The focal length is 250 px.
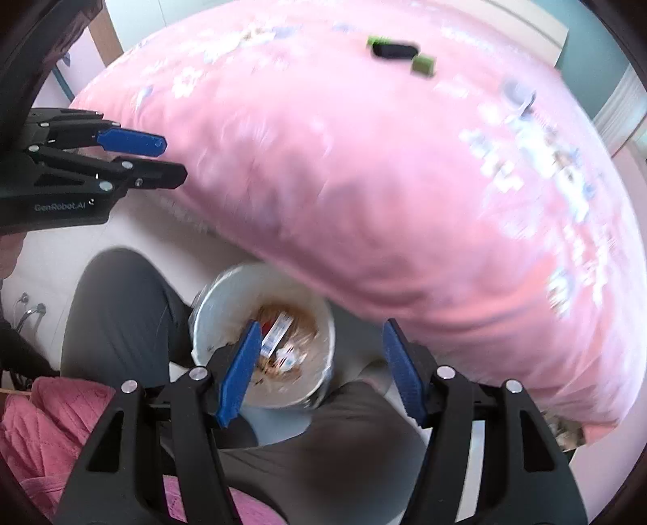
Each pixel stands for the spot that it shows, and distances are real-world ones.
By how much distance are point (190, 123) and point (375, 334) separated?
2.113ft

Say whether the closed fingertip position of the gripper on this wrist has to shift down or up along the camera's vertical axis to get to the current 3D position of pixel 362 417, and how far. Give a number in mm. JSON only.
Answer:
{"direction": "down", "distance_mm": 174}

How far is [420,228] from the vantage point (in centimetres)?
18.9

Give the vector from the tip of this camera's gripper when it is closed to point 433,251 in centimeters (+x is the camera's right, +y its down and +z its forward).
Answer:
(9.1, -4.7, 6.1)

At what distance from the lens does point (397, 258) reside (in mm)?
205

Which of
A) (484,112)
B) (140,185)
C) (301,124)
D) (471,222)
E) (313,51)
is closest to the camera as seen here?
(140,185)

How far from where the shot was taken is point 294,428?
0.577m

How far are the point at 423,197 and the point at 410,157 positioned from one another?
39 millimetres

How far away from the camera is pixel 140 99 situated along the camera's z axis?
0.802 ft

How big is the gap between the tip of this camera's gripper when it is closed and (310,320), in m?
0.518

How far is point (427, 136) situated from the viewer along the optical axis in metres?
0.202

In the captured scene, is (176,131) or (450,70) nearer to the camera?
(176,131)

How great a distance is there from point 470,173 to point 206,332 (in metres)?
0.465

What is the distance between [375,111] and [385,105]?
0.79 inches

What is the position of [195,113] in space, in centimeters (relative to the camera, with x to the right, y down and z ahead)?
(-15.0, -18.2, 23.0)

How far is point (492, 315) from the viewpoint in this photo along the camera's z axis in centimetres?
18.3

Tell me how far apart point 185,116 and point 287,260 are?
0.751 feet

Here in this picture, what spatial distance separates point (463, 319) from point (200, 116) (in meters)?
0.354

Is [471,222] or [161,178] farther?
[471,222]

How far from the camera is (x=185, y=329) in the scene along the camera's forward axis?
40.9 cm

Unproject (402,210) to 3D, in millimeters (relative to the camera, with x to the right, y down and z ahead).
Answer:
(66, -44, 191)

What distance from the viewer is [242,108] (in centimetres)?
21.7

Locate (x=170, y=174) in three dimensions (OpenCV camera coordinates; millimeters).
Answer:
(-95, -57, 128)

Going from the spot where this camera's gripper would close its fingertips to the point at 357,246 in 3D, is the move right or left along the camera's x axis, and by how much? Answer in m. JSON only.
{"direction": "right", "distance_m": 0.031}

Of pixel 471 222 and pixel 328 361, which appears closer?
pixel 471 222

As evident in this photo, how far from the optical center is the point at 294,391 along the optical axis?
0.388 meters

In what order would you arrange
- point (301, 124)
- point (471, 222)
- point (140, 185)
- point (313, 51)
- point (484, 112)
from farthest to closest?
1. point (313, 51)
2. point (484, 112)
3. point (301, 124)
4. point (471, 222)
5. point (140, 185)
